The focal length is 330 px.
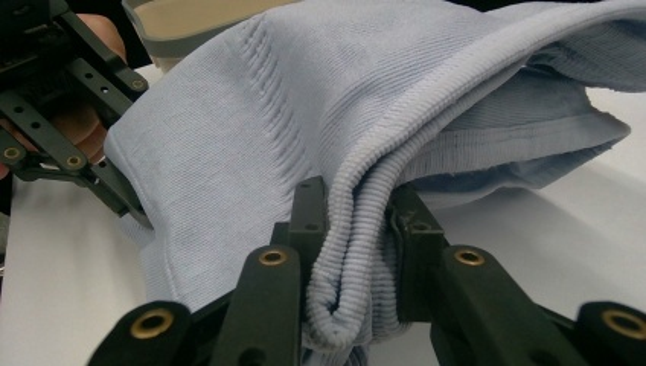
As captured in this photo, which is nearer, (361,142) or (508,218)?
(361,142)

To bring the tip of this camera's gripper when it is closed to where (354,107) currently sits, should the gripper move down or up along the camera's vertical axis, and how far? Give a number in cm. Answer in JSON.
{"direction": "up", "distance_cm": 2.8}

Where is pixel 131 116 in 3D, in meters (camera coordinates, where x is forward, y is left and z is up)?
(0.139, 0.081, 0.028)

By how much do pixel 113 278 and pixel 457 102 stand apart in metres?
0.224

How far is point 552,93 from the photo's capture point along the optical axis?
134 mm

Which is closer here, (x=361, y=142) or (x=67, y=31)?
(x=361, y=142)

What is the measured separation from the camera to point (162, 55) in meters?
0.264

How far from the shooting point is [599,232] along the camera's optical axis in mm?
193

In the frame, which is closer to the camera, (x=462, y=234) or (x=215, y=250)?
(x=215, y=250)

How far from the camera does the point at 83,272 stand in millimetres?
215

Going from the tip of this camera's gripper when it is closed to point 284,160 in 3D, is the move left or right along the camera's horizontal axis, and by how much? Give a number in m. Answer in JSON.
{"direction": "left", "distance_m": 0.023}

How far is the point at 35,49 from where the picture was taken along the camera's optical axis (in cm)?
15.5

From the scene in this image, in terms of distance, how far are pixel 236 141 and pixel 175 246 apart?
45mm

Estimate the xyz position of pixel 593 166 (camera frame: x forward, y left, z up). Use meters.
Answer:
(0.229, -0.189, 0.011)

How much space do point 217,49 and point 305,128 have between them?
2.24 inches

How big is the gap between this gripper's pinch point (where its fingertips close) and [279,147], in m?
0.033

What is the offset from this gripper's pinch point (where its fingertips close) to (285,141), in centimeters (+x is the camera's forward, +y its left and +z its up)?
(0.9, 2.2, 2.2)

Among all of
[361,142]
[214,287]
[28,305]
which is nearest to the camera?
[361,142]

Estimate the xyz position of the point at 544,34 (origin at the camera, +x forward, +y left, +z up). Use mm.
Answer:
(87, -59, 39)

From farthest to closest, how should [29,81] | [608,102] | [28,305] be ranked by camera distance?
[608,102]
[28,305]
[29,81]

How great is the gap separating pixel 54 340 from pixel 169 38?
215 millimetres

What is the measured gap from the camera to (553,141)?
137 millimetres

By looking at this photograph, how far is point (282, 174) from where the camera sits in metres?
0.119

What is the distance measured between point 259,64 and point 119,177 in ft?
0.276

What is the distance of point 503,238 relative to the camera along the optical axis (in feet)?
0.647

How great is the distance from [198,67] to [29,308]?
0.188 meters

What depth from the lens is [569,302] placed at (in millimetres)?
167
